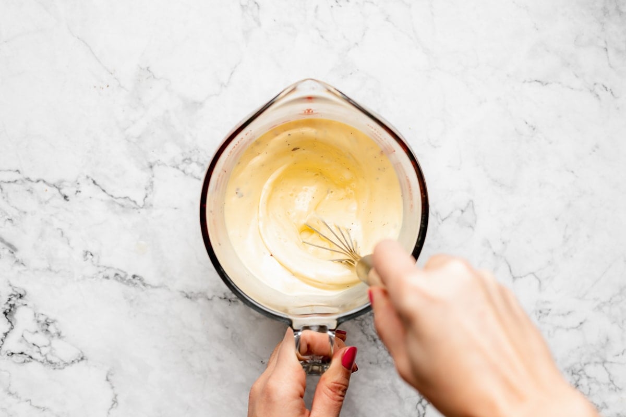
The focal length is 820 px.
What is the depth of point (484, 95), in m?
0.598
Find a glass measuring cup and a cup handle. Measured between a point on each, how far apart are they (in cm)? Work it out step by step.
Glass measuring cup: at (229, 256), depth ≈ 54.9 cm
Cup handle: at (316, 344), depth ≈ 52.4 cm
Difference across the image ≈ 8.0 cm
Depth difference = 54.9 − 52.4 = 2.5 cm
Distance = √(difference across the image² + depth difference²) = √(8.0² + 2.5²) = 8.4 cm
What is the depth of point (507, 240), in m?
0.602
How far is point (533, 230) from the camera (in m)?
0.604
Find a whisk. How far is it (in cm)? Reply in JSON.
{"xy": [347, 252], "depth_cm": 56.3}
